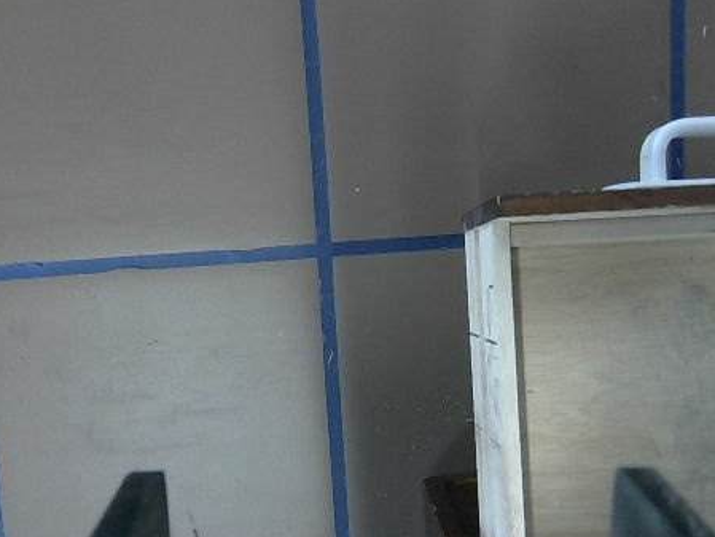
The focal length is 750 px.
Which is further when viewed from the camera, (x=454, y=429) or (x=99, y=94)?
(x=454, y=429)

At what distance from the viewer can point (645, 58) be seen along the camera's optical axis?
49.9 cm

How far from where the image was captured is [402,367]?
1.664 ft

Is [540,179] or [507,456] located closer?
[507,456]

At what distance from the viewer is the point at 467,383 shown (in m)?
0.511

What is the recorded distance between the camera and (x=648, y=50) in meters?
0.499

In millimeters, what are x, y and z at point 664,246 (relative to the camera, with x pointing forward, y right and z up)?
(397, 161, 12)

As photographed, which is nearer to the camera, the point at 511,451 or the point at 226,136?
the point at 511,451

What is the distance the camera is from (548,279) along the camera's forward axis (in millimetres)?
393

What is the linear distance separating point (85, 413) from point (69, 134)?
0.610 feet

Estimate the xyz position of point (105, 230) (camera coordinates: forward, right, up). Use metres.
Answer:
(0.487, -0.166, 0.025)

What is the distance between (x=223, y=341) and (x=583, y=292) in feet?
0.775

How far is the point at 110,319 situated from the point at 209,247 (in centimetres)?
8.2

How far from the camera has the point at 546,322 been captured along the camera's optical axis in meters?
0.392

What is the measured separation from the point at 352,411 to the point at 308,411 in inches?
1.20

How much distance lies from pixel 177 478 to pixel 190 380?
0.231ft

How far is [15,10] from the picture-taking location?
47.2 centimetres

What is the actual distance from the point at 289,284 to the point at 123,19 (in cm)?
19.9

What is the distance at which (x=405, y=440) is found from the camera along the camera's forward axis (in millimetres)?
512

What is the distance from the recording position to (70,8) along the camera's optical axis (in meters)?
0.474

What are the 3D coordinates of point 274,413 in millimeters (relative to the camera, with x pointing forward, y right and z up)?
(505, -57, -99)
